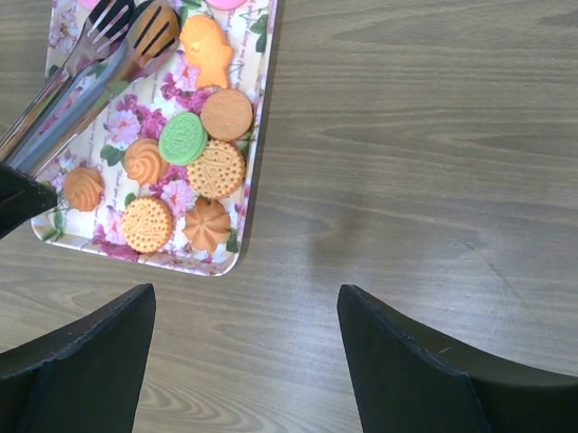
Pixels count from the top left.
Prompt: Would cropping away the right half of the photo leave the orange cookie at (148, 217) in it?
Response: yes

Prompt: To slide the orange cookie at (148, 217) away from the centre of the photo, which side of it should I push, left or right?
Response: right

